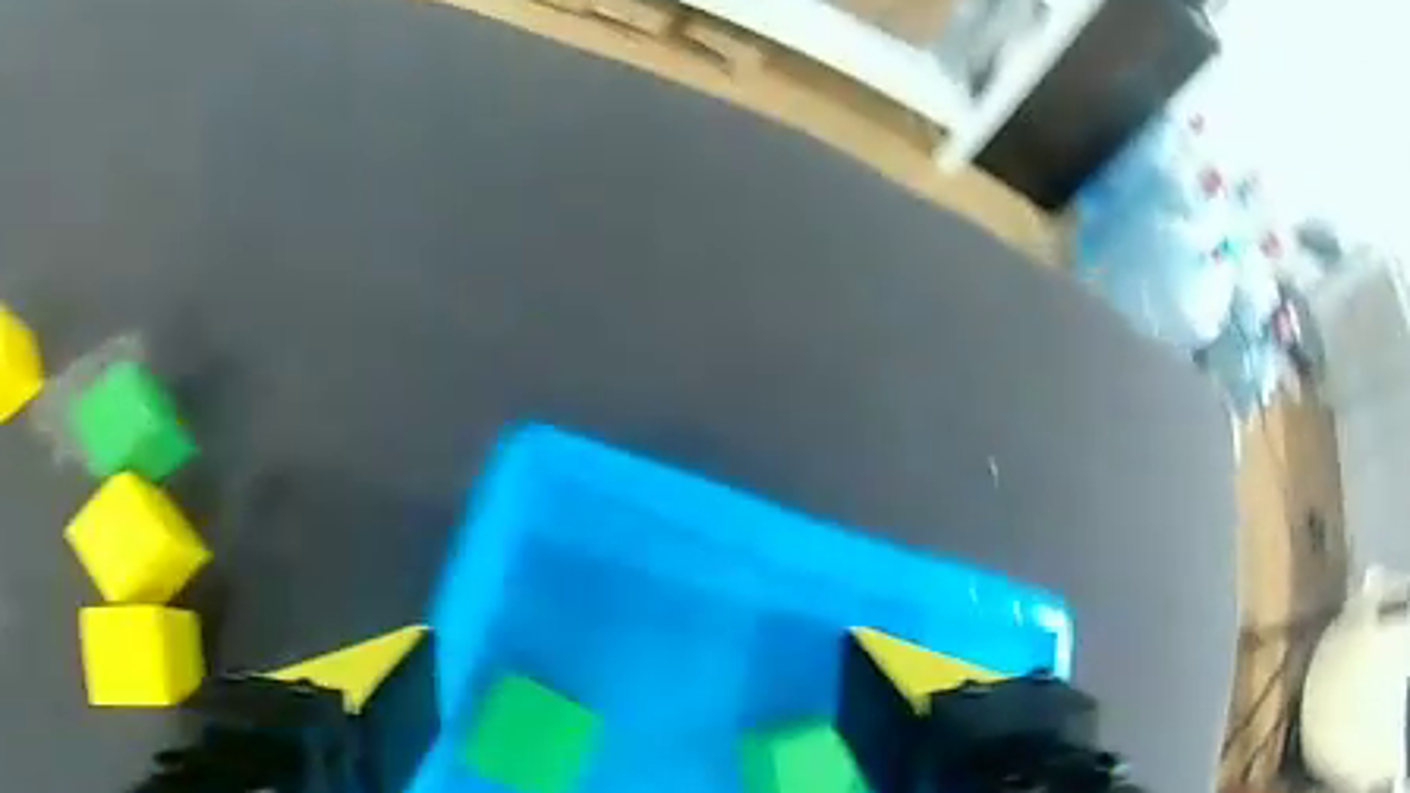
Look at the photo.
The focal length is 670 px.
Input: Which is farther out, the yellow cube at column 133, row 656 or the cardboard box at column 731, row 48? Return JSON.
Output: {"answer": "cardboard box"}
